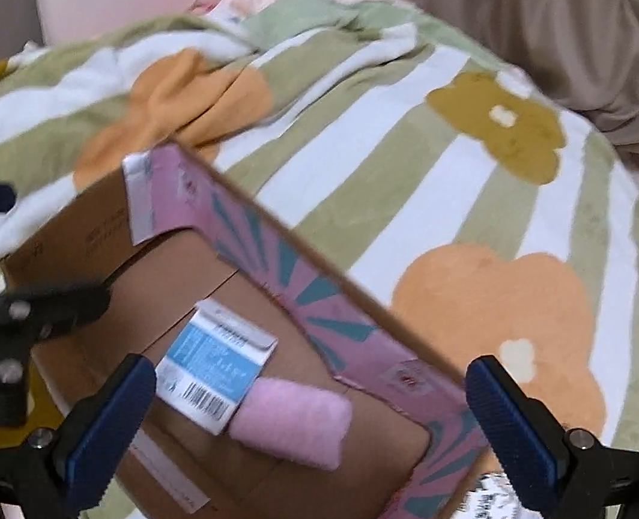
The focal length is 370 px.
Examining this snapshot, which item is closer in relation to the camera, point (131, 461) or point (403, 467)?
point (131, 461)

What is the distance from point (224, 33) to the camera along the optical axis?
429 mm

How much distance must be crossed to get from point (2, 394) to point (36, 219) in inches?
13.21

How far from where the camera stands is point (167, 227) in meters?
0.316

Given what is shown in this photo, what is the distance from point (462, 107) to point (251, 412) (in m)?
0.534

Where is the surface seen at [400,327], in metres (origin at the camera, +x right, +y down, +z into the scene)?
(0.046, 0.039, 0.205)

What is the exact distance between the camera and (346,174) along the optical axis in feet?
1.352

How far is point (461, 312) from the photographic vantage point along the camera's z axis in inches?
12.92

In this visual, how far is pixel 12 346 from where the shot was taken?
0.256ft

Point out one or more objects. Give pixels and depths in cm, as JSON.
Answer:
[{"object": "fluffy pink roll", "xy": [293, 412], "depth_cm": 23.3}, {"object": "green-and-white striped blanket", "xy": [488, 217], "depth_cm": 39.5}, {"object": "open cardboard box", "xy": [80, 235], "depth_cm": 24.5}]

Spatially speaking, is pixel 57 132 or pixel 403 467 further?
pixel 57 132

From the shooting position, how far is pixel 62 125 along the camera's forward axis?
0.315 metres

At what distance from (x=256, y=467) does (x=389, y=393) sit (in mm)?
112

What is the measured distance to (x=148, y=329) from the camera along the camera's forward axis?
28.2 cm

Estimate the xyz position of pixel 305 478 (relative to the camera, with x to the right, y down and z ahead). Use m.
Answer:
(-0.009, 0.160, 0.237)

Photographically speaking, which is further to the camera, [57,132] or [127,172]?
[57,132]

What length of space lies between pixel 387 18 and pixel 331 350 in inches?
26.78

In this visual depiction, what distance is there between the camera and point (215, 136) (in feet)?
1.404
